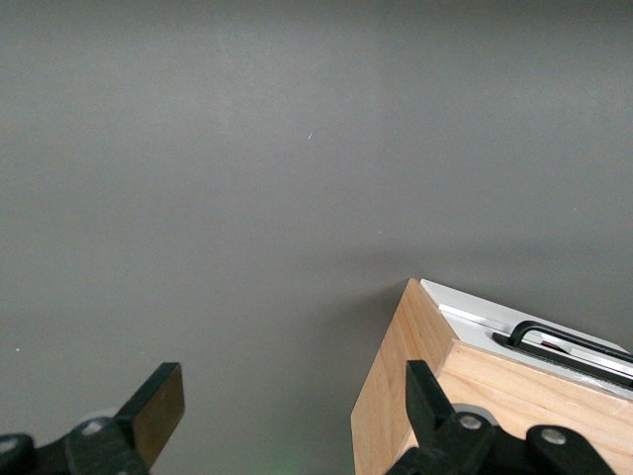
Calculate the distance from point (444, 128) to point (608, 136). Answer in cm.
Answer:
22.8 centimeters
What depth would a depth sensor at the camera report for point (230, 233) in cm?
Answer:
About 56.9 centimeters.
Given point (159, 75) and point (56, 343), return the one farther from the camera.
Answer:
Point (56, 343) is further away.
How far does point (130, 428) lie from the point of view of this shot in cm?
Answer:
Looks like 11.4 centimeters.
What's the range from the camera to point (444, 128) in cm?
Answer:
Roughly 52.8 centimeters from the viewpoint.
